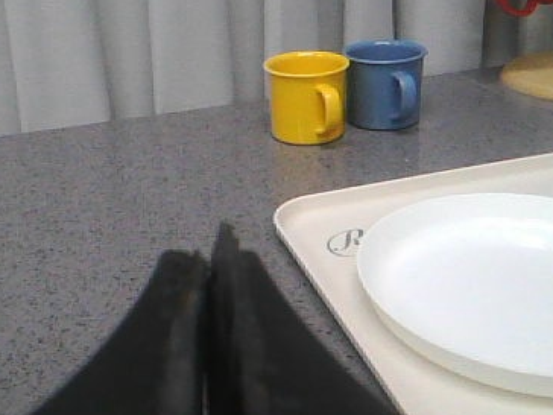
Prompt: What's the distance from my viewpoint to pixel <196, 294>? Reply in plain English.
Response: That's 10.3 cm.

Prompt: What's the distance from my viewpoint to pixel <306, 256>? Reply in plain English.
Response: That's 49.2 cm.

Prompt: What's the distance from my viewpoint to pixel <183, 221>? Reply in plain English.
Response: That's 54.5 cm.

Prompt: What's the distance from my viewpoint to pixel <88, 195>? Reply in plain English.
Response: That's 59.0 cm.

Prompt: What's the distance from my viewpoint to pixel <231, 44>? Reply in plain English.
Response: That's 76.4 cm.

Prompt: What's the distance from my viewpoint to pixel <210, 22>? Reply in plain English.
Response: That's 73.4 cm.

